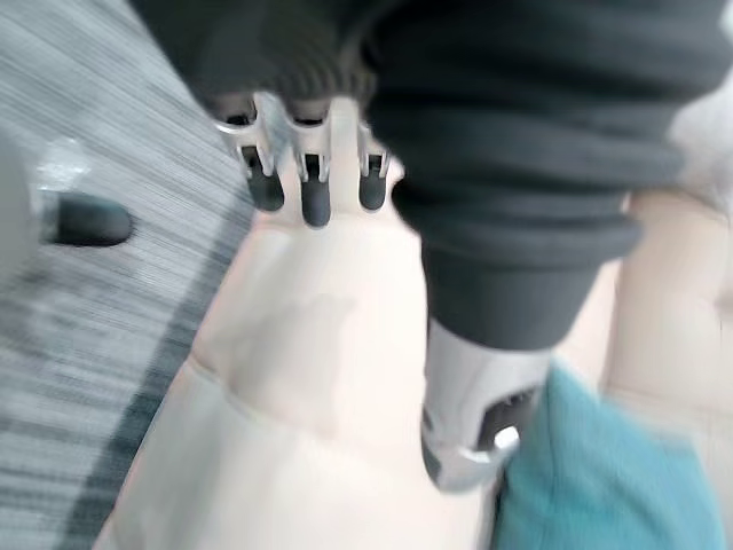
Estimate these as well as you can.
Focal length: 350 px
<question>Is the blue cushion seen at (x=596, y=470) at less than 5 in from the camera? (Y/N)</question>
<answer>N</answer>
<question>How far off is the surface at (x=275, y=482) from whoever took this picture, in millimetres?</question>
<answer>245 mm</answer>
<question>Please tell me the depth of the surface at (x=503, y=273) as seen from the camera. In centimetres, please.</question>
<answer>5.7 cm</answer>
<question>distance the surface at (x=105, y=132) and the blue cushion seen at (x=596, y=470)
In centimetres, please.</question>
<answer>72.1 cm</answer>
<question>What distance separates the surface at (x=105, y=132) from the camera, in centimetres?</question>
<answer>50.0 cm</answer>
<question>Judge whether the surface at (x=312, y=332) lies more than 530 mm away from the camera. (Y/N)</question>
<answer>N</answer>
